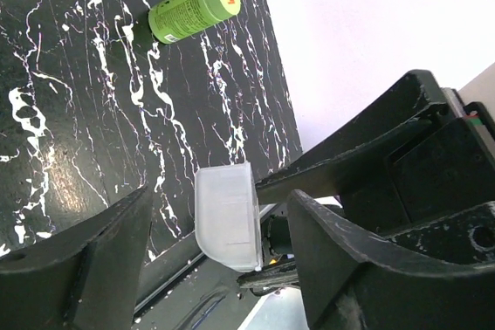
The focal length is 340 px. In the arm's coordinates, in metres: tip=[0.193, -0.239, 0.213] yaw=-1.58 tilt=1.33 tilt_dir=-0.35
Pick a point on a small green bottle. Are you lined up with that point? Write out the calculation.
Small green bottle: pixel (209, 2)
Spot straight below the gripper: (218, 193)
Gap right in the image: about 0.119 m (as if seen from straight overhead; perspective puts the point's pixel left of the landing spot)
Gap up in the image: about 0.235 m
Image right, in the arm's axes = (cos(yaw), sin(yaw)) = (cos(-1.58), sin(-1.58)) = (-0.009, -1.000)
Image up, in the arm's axes = (-sin(yaw), cos(yaw)) = (1.000, -0.009)
Move = gap right * image right + gap up * image up = 0.119 * (-0.009, -1.000) + 0.235 * (1.000, -0.009) = (0.234, -0.121) m
New position = tip + move = (0.193, -0.239) + (0.234, -0.121) = (0.427, -0.360) m
Distance to move = sqrt(0.234^2 + (-0.121)^2) = 0.263 m
Lined up (within 0.02 m)? 0.263 >= 0.02, so no
